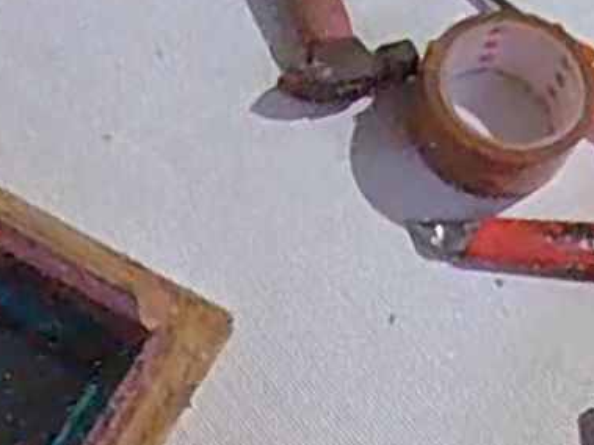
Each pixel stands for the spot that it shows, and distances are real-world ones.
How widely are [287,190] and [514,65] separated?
0.152 metres

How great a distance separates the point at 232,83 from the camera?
64.9 cm

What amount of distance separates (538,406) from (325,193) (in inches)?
6.57

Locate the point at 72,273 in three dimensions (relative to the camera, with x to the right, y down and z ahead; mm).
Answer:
(-116, 26, 560)

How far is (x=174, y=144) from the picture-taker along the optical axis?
0.638 meters

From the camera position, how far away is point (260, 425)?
58.2 cm

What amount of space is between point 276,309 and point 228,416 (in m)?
0.066

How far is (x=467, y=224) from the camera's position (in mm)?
627

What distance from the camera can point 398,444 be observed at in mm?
583

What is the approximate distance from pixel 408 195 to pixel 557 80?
10.6 cm

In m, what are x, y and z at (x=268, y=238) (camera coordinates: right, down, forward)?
(-0.016, 0.009, 0.621)

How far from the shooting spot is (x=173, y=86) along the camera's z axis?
2.126 feet

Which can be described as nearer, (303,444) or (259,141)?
(303,444)

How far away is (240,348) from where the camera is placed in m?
0.593

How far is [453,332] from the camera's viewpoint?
603 mm

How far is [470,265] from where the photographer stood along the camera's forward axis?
0.619m

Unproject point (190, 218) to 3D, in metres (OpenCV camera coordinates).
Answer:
(-0.061, -0.002, 0.624)

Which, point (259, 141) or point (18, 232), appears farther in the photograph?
point (259, 141)

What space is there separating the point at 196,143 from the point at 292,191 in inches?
2.50

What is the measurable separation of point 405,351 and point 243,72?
0.192 m
